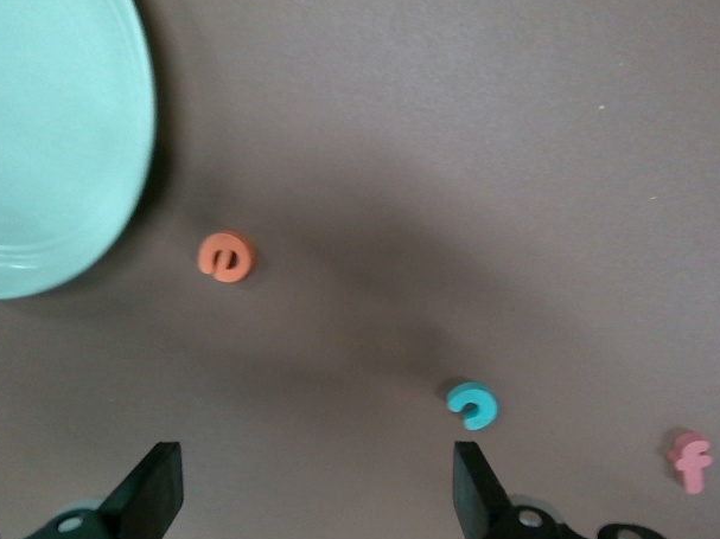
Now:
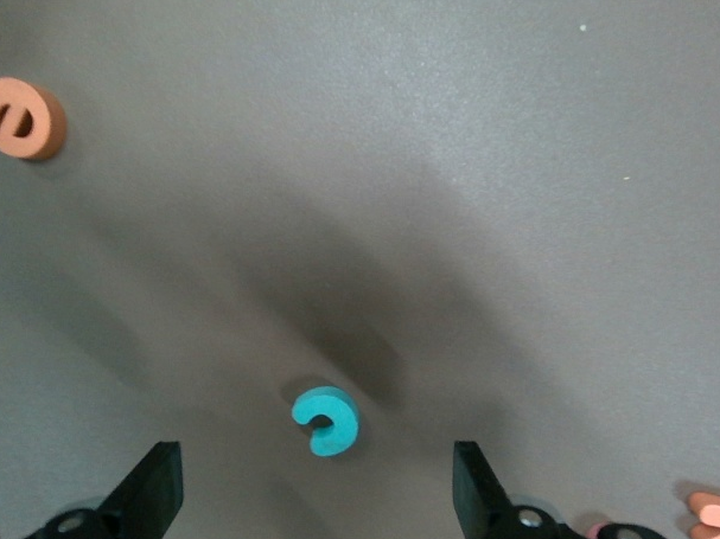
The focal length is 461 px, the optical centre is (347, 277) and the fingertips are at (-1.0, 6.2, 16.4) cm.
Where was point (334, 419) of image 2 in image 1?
[478, 403]
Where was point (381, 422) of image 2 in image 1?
[511, 398]
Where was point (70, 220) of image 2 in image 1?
[269, 313]
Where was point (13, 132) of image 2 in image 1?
[225, 266]
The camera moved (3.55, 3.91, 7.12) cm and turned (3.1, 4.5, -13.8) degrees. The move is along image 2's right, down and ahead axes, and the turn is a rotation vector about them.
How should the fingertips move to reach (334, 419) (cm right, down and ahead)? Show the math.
In image 1: (478, 403)
Lens distortion: small
With the camera's turn undone = (478, 403) rotated by (-3.1, -4.5, 13.8) degrees = (405, 451)
Disparity in x = 405 - 334 = 71 px
Pixels from centre = 405 - 347 = 58 px
Depth = (focal length * move right - pixels from centre * move ahead) / disparity = (461 * 3.55 - 58 * 7.12) / 71 = (1636.55 - 412.96) / 71 = 1223.59 / 71 = 17.2 cm
Right of the camera = (x - centre x) * depth / focal length = (334 - 347) * 17.2 / 461 = -0.5 cm
Down from the camera = (y - centre y) * depth / focal length = (419 - 277) * 17.2 / 461 = 5.3 cm
Offset = (right, down, depth) - fingertips = (-0.5, 5.3, 17.2) - (-1.0, 6.2, 16.4) = (0.5, -0.9, 0.8) cm
If I closed now, would that point be between the fingertips? maybe
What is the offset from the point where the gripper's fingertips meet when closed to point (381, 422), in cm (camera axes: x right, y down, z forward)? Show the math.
In image 1: (511, 398)
Lens distortion: small
With the camera's turn undone = (511, 398) rotated by (-3.1, -4.5, 13.8) degrees = (438, 453)
Disparity in x = 438 - 381 = 57 px
Pixels from centre = 438 - 347 = 91 px
Depth = (focal length * move right - pixels from centre * move ahead) / disparity = (461 * 3.55 - 91 * 7.12) / 57 = (1636.55 - 647.92) / 57 = 988.63 / 57 = 17.3 cm
Right of the camera = (x - centre x) * depth / focal length = (381 - 347) * 17.3 / 461 = 1.3 cm
Down from the camera = (y - centre y) * depth / focal length = (422 - 277) * 17.3 / 461 = 5.4 cm
Offset = (right, down, depth) - fingertips = (1.3, 5.4, 17.3) - (-1.0, 6.2, 16.4) = (2.3, -0.8, 0.9) cm
If I closed now, would that point be between the fingertips? maybe
